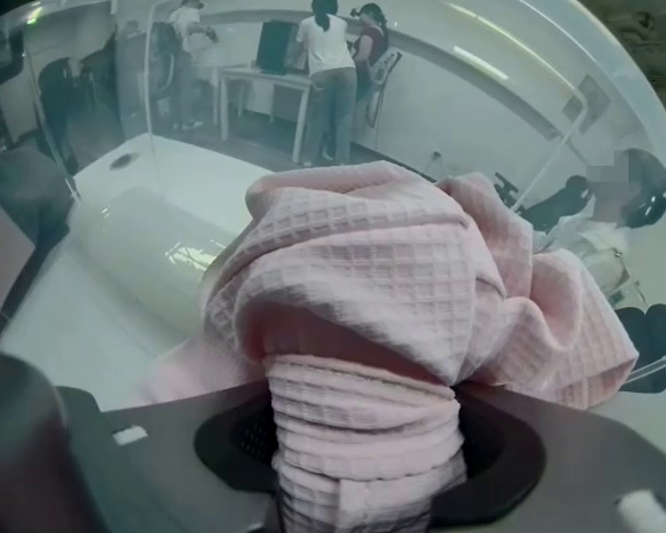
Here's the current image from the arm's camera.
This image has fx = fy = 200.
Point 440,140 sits 1965 mm from the camera.
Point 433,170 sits 2243 mm from the camera.
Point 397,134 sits 2132 mm from the camera.
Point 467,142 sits 1828 mm from the camera.
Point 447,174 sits 2196 mm from the camera.
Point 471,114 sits 1600 mm from the camera.
